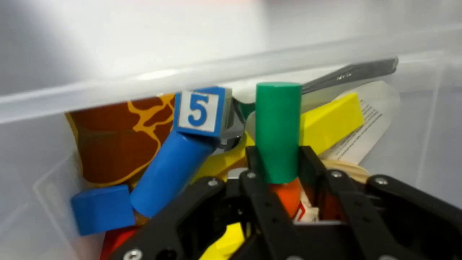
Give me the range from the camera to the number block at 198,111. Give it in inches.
Roughly 6.2 in.
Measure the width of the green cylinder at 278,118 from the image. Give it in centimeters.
Best guess: 2.7 cm.
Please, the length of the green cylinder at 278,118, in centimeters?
I'd put the green cylinder at 278,118 at 6.2 cm.
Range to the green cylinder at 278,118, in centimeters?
Maybe 15.4 cm.
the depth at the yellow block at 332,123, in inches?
Looks like 7.5 in.
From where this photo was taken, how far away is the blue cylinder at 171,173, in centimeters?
I'd estimate 16.8 cm.
